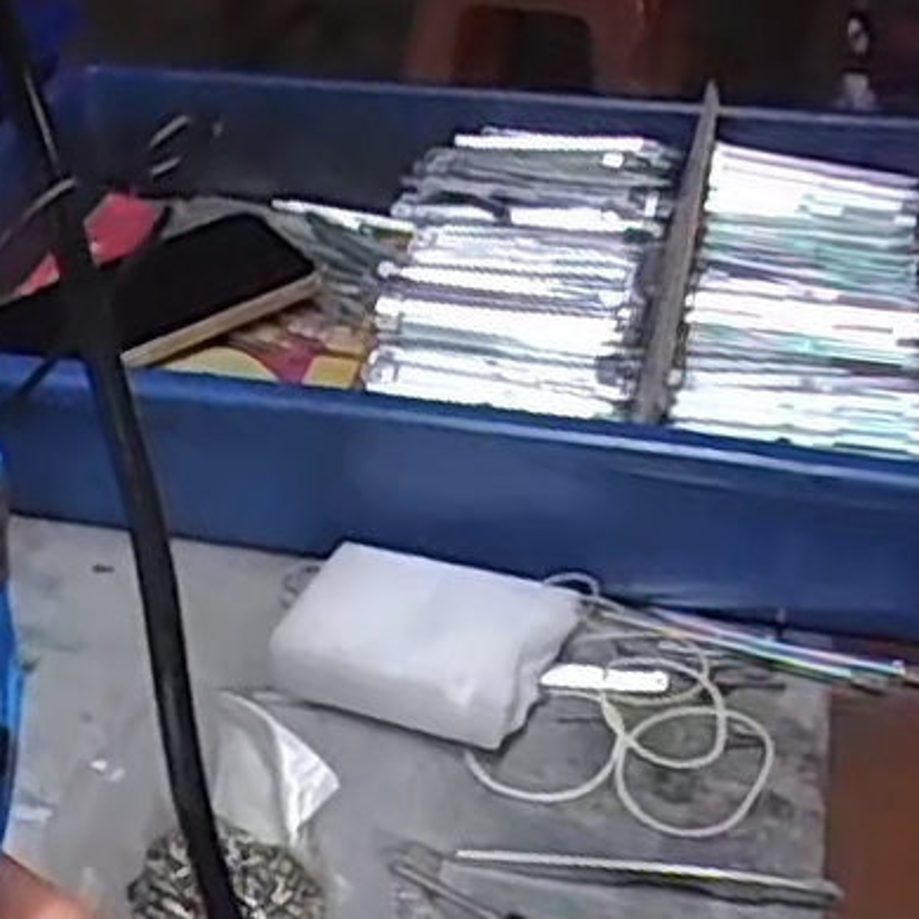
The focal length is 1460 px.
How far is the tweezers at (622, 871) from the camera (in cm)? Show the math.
Opposite edges: (452, 852), (840, 896)
Physical span across the line of sight ≈ 10.9 cm
Span in the image = √((840 - 452)² + (896 - 852)²) = 390 px
Distance = focal length · physical span / span in the image = 1460 · 10.9 / 390 = 40.8 cm
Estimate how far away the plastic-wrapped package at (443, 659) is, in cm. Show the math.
Opposite edges: (275, 625), (539, 695)
Physical span across the line of sight ≈ 8.8 cm
Span in the image = √((539 - 275)² + (695 - 625)²) = 273 px
Distance = focal length · physical span / span in the image = 1460 · 8.8 / 273 = 47.1 cm
